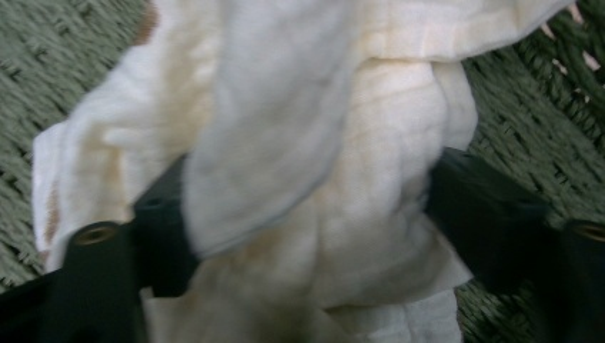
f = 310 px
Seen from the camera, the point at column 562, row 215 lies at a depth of 108 millimeters.
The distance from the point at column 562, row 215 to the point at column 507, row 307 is 38 millimeters.
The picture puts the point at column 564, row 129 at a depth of 105 millimeters.
